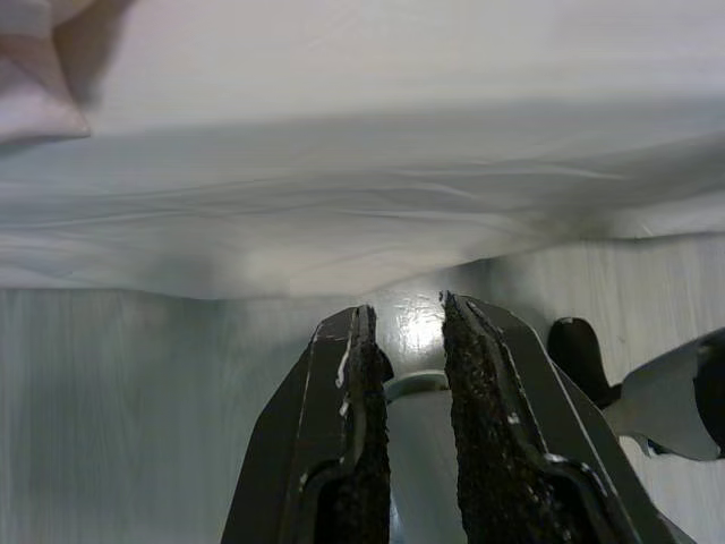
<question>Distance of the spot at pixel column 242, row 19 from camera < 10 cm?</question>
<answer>No</answer>
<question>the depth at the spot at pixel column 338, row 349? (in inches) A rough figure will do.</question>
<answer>Roughly 3 in.</answer>
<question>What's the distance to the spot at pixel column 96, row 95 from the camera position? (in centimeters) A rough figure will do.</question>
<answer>About 17 cm.</answer>
